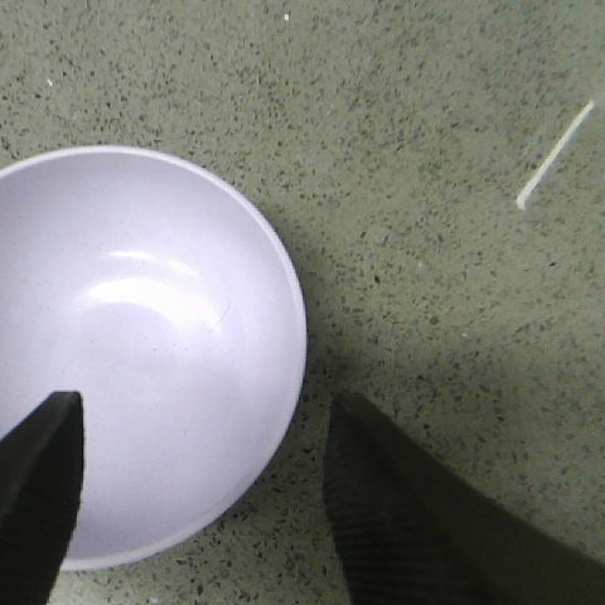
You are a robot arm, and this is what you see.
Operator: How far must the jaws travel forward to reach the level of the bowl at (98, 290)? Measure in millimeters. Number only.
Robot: 125
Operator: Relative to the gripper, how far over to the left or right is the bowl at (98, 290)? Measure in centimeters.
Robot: 4.2 to the left
